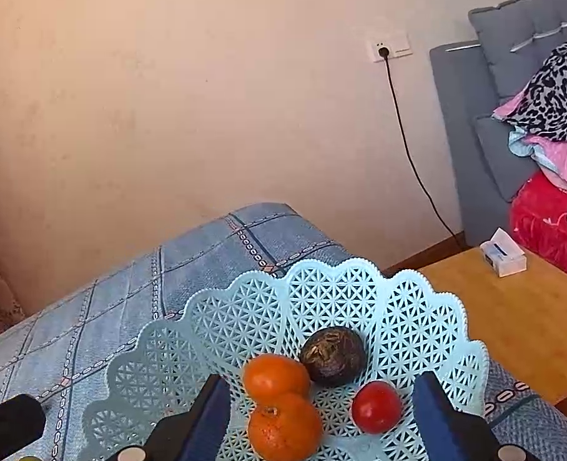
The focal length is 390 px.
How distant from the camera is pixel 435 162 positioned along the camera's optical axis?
1427 mm

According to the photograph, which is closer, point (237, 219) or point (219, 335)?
point (219, 335)

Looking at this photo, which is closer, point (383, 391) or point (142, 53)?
point (383, 391)

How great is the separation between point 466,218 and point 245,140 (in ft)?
3.117

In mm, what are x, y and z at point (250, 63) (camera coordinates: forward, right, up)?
(1146, -112, 535)

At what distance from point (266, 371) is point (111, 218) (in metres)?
1.100

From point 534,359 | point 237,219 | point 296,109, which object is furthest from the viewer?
point 296,109

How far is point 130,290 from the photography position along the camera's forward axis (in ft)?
1.576

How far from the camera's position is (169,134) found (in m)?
1.139

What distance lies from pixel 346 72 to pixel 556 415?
4.155 feet

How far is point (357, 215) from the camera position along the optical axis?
1398 mm

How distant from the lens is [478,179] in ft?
4.358

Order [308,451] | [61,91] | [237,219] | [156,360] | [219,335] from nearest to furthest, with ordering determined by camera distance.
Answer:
[308,451] → [156,360] → [219,335] → [237,219] → [61,91]

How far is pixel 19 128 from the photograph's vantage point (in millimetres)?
978

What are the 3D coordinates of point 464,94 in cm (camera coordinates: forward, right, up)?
(126.6, 65.6, 53.3)

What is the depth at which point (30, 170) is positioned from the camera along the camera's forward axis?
102.6cm

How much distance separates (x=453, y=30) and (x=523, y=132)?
20.97 inches

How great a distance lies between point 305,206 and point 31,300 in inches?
40.51

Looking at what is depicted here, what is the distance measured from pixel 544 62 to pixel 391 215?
0.868 meters

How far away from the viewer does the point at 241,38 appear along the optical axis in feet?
3.659

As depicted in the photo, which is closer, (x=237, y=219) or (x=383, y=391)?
(x=383, y=391)

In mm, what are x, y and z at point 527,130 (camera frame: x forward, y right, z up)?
(1053, 786, 359)

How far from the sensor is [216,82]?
1135mm
